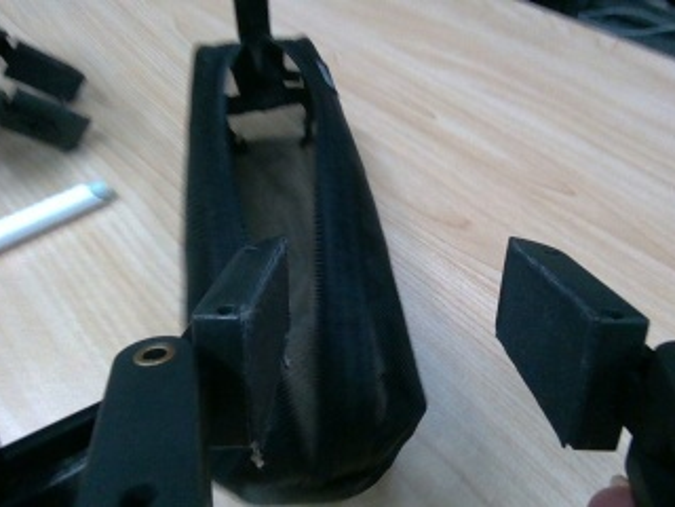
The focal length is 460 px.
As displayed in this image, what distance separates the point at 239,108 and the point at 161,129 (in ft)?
0.224

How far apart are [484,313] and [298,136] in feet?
0.502

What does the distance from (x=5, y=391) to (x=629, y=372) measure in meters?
0.212

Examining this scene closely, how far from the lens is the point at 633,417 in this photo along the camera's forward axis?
69mm

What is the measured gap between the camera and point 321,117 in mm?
182

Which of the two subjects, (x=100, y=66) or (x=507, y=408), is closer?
(x=507, y=408)

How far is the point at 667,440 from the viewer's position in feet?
0.199

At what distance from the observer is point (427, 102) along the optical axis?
304mm

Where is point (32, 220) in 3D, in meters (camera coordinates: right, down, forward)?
(-0.154, -0.017, 0.234)

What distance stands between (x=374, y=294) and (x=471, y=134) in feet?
0.619

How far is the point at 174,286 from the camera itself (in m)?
0.214

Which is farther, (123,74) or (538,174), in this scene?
(123,74)

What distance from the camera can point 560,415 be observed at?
0.078 metres

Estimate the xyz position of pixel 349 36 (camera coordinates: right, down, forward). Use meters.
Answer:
(0.009, -0.171, 0.361)

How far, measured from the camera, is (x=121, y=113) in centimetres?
30.0

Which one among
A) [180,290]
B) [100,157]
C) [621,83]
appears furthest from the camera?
[621,83]

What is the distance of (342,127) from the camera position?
7.03 inches

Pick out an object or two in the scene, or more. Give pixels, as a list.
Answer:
- black pouch [294, 265]
